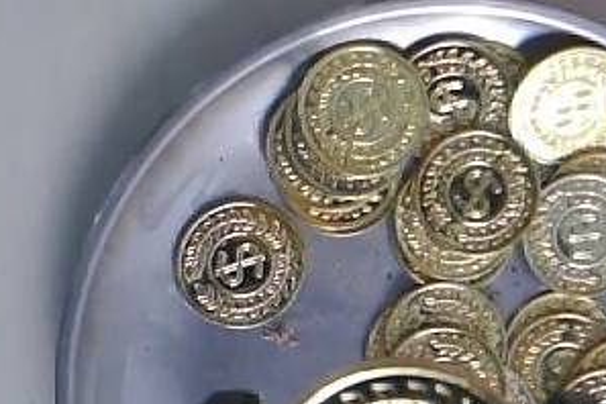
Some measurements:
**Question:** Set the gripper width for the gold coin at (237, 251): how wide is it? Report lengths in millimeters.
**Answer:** Something like 34 mm.

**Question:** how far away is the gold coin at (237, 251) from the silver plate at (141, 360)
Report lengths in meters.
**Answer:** Looks like 0.04 m.

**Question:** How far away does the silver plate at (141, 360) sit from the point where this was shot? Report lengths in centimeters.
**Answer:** I'd estimate 26 cm.

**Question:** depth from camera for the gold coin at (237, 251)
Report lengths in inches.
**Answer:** About 10 in.

